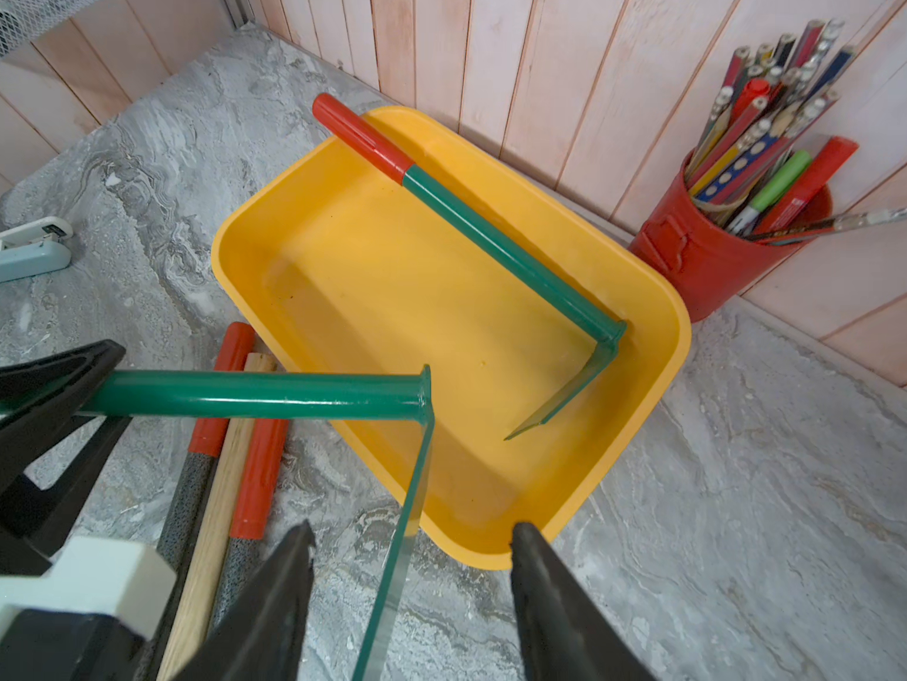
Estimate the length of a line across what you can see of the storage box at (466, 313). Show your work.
Actual size ≈ 36.6 cm
Endpoints: (322, 144), (603, 474)
Size in pixels = √((603 - 322)² + (474 - 144)²) = 433 px
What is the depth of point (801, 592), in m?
0.280
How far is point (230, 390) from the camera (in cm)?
20.1
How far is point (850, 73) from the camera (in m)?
0.249
